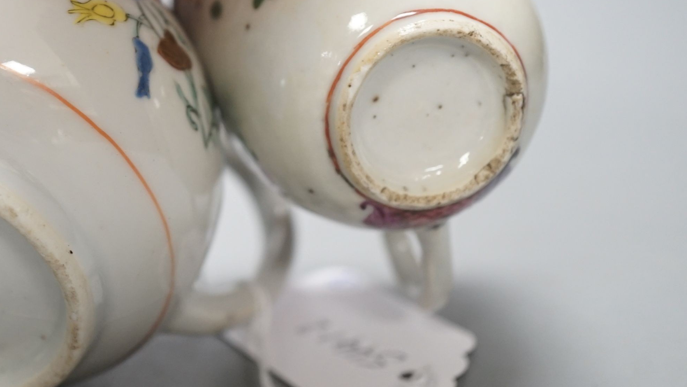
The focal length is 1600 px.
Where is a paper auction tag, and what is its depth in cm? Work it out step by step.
Position in the image: (357, 340)
Edges: (225, 332), (468, 359)
Apparent size = √((468 - 225)² + (359 - 332)²) = 244 px
Actual size ≈ 6.2 cm
Distance = focal length × actual size / apparent size = 1600 × 6.2 / 244 = 40.7 cm
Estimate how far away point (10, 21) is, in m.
0.317
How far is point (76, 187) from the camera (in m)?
0.315
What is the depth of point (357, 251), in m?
0.468
